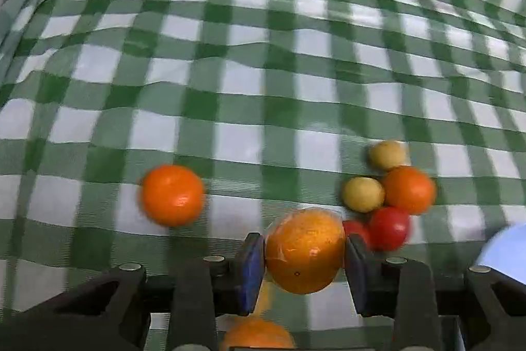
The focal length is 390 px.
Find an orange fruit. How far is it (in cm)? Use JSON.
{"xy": [172, 193], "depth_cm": 21.5}
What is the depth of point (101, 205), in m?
0.217
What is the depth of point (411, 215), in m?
0.273
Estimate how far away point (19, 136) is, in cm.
21.5
